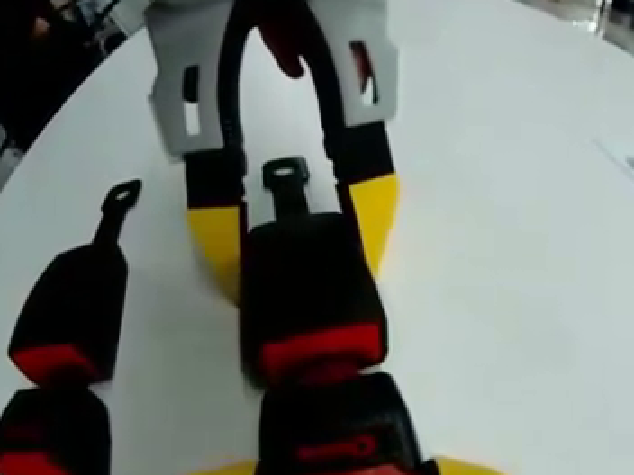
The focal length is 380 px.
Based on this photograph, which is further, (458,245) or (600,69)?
(600,69)

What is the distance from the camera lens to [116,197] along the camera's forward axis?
0.239m

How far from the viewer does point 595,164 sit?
0.797 feet

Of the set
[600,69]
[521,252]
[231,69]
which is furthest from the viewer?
[600,69]

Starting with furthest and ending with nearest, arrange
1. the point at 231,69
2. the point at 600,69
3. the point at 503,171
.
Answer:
the point at 600,69 > the point at 503,171 > the point at 231,69

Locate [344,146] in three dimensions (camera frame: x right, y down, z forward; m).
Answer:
(0.010, -0.035, 0.143)

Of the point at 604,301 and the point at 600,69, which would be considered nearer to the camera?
the point at 604,301

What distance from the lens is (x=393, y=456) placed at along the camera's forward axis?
9.3cm

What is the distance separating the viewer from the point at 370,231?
156mm

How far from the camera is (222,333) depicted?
0.524ft

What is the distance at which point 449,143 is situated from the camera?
260mm

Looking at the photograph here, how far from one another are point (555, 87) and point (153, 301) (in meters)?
0.457

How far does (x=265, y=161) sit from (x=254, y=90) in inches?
5.46

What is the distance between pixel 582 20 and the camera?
3.562 metres

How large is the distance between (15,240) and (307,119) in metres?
0.255

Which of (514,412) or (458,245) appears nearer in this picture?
(514,412)

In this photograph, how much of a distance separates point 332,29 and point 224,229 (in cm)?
8.7

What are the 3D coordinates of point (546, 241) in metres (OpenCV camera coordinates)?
(0.127, -0.002, 0.185)

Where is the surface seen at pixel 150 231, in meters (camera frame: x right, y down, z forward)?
(-0.100, -0.006, 0.214)

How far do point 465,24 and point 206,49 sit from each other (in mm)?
634

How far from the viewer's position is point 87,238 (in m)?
0.219

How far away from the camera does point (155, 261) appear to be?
0.196 m

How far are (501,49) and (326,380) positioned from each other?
0.541m
